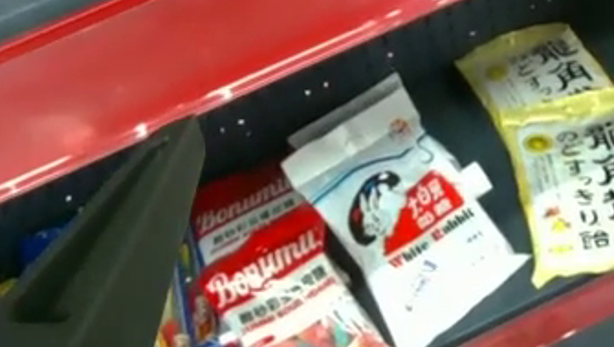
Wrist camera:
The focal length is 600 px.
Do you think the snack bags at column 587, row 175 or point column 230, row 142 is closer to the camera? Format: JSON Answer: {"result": "snack bags at column 587, row 175"}
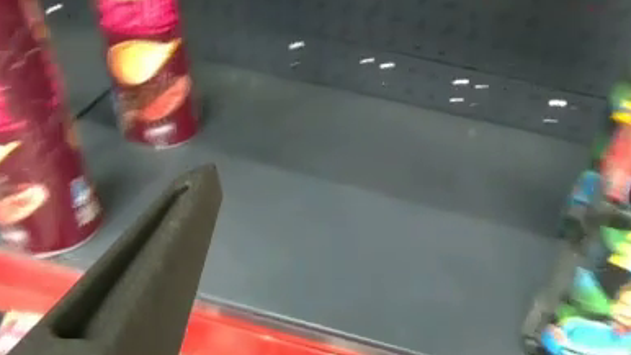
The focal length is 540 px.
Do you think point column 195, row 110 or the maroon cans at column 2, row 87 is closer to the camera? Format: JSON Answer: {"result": "maroon cans at column 2, row 87"}
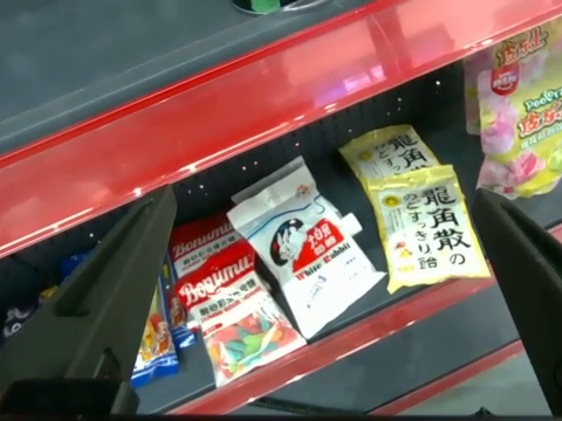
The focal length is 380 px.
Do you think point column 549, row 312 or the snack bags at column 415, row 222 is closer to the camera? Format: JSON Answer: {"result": "point column 549, row 312"}
